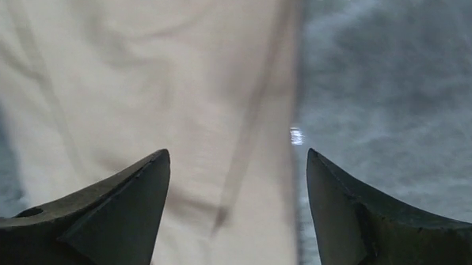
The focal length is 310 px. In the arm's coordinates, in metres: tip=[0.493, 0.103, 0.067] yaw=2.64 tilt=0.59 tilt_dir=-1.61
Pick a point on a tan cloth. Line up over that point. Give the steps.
Tan cloth: pixel (138, 42)
Where the gripper would land: (263, 122)
Error right in the picture: about -0.081 m
Error up in the picture: about 0.048 m
Picture right, in the arm's axes = (cos(yaw), sin(yaw)) = (cos(2.64), sin(2.64)) = (-0.877, 0.481)
Picture up, in the arm's axes = (-sin(yaw), cos(yaw)) = (-0.481, -0.877)
Move = error right * picture right + error up * picture up = -0.081 * (-0.877, 0.481) + 0.048 * (-0.481, -0.877) = (0.048, -0.081) m
Target = tip + move = (0.493, 0.103) + (0.048, -0.081) = (0.541, 0.022) m
Length of the move = sqrt(0.048^2 + (-0.081)^2) = 0.094 m
Lined up already (within 0.02 m)? 0.094 >= 0.02, so no
